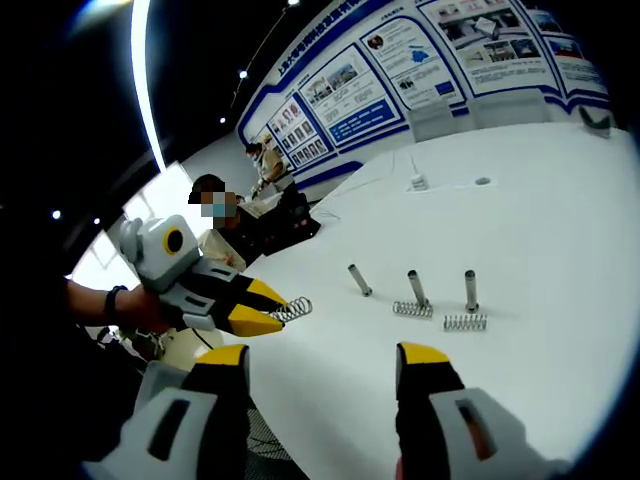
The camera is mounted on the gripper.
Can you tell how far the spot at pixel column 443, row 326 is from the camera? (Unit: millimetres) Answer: 200 mm
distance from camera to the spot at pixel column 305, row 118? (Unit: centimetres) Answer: 267.4 cm
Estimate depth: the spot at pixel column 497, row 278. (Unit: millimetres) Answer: 195 mm
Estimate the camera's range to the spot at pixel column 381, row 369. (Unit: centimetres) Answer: 20.2 cm
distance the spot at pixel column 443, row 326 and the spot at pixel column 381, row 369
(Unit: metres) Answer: 0.086 m
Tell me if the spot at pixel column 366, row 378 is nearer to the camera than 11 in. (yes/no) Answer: yes
